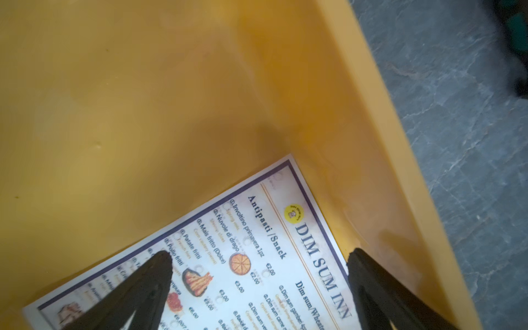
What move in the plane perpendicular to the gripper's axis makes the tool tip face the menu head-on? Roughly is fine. 1 mm to the left, 35 mm down
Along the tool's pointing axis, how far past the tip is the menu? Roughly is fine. 22 mm
